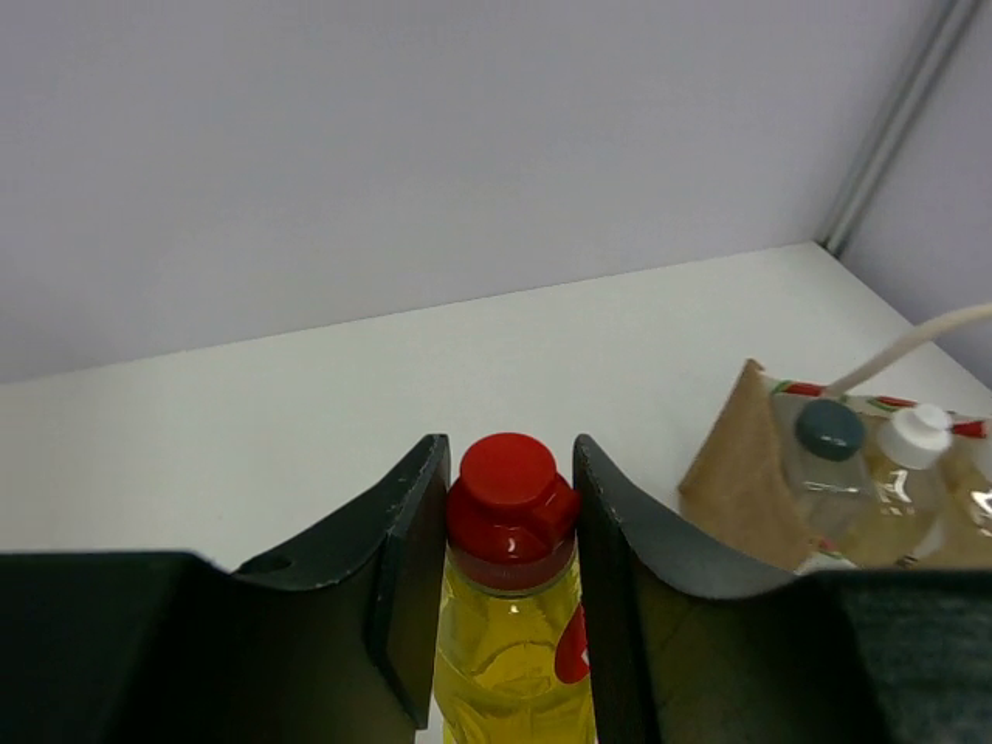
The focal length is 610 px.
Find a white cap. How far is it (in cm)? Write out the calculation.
Location: (915, 437)
Edge pixels: (892, 459), (942, 410)
Apparent size = √((942 − 892)² + (459 − 410)²) = 70 px
Actual size ≈ 3.7 cm
Distance = focal length × actual size / apparent size = 610 × 3.7 / 70 = 32.2 cm
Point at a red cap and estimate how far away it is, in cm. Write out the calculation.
Location: (512, 504)
Edge pixels: (500, 587), (524, 436)
Apparent size = √((524 − 500)² + (587 − 436)²) = 153 px
Actual size ≈ 3.2 cm
Distance = focal length × actual size / apparent size = 610 × 3.2 / 153 = 12.8 cm
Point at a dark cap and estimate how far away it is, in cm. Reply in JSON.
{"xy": [828, 427], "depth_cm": 33.7}
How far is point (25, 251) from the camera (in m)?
0.48
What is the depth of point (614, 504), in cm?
9.8
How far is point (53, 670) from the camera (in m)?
0.03
